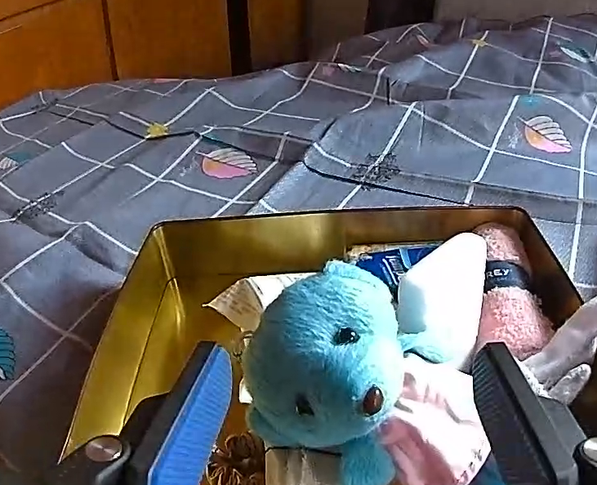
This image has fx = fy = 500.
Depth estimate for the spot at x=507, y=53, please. approximately 70.4 cm
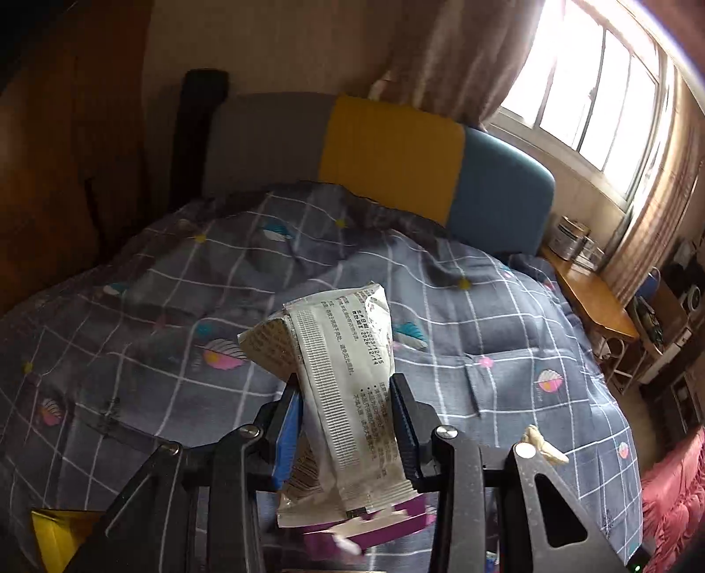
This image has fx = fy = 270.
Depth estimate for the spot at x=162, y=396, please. approximately 30.9 cm
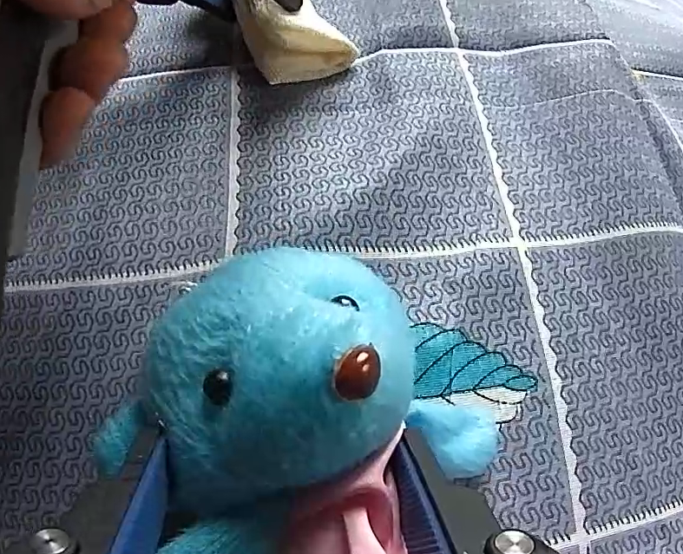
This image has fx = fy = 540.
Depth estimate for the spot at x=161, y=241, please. approximately 18.3 cm
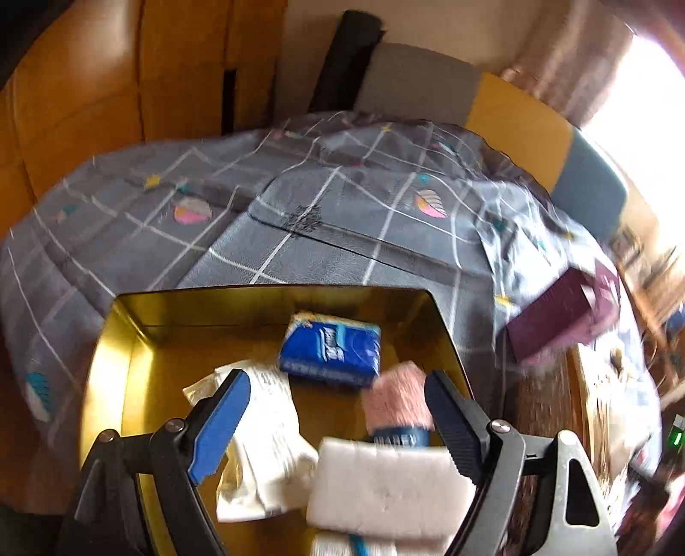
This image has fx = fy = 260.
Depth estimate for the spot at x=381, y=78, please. approximately 65.2 cm
